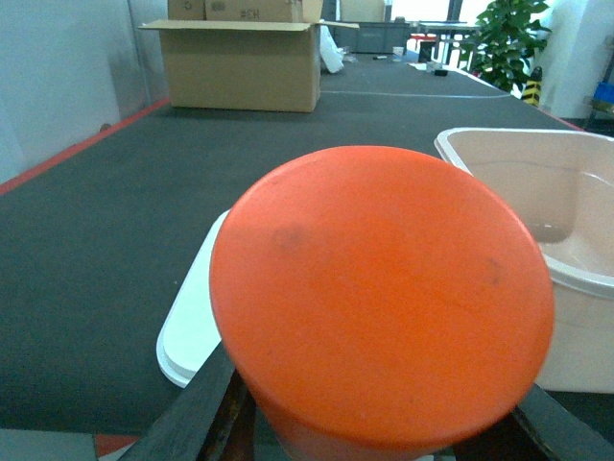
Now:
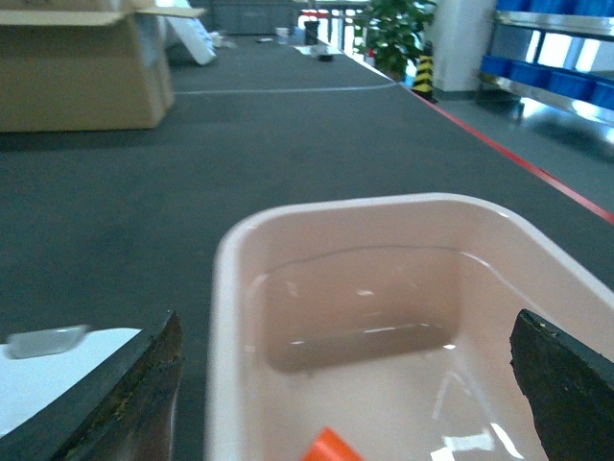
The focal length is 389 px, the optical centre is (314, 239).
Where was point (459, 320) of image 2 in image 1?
[573, 223]
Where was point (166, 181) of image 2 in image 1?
[332, 144]
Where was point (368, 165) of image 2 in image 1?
hidden
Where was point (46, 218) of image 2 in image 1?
[257, 157]
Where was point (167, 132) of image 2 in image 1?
[322, 115]
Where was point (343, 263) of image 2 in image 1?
[497, 171]
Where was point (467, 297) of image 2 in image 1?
[582, 203]
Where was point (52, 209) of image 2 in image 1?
[259, 153]
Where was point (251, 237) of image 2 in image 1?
[449, 140]
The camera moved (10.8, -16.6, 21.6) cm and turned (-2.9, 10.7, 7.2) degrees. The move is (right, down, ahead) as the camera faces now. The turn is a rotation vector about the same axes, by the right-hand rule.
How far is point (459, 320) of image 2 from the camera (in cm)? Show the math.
Match in image 1: (573, 223)
Lens distortion: small
With the camera's turn undone = (573, 223) rotated by (2.9, -10.7, -7.2) degrees = (475, 181)
Parallax in y = 181 − 320 = -139 px
Pixels from centre = 181 − 239 = -58 px
Depth = (focal length × move down − pixels from centre × move ahead) ÷ parallax = (389 × (-16.6) − (-58) × 21.6) ÷ (-139) = (-6457.4 − (-1252.8)) ÷ (-139) = -5204.6 ÷ (-139) = 37.4 cm
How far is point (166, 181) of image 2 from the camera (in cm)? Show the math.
Match in image 1: (332, 144)
Lens distortion: small
With the camera's turn undone = (332, 144) rotated by (2.9, -10.7, -7.2) degrees = (245, 125)
Parallax in x = 245 − 166 = 79 px
Pixels from centre = 245 − 314 = -69 px
Depth = (focal length × move right − pixels from centre × move ahead) ÷ parallax = (389 × 10.8 − (-69) × 21.6) ÷ 79 = (4201.2 − (-1490.4)) ÷ 79 = 5691.6 ÷ 79 = 72.0 cm
